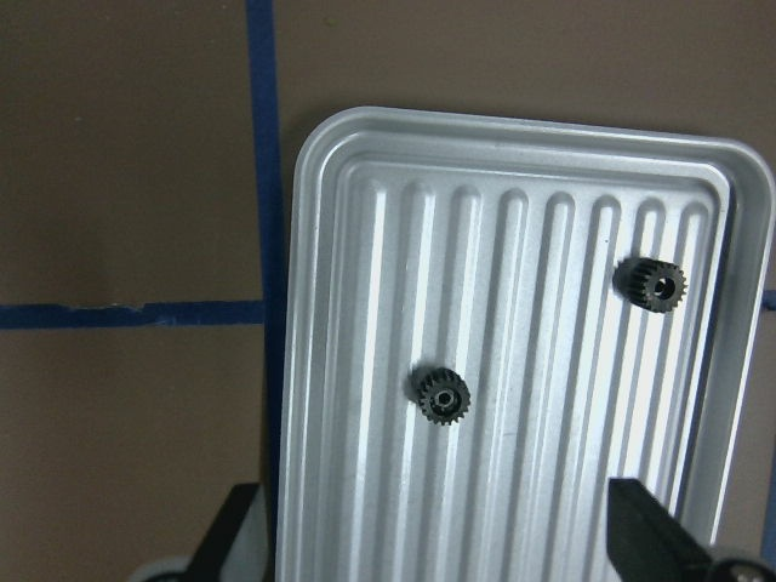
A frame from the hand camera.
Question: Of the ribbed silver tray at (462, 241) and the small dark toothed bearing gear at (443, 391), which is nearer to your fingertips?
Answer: the small dark toothed bearing gear

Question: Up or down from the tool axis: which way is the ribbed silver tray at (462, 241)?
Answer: up

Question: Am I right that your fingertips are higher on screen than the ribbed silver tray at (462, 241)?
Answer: no

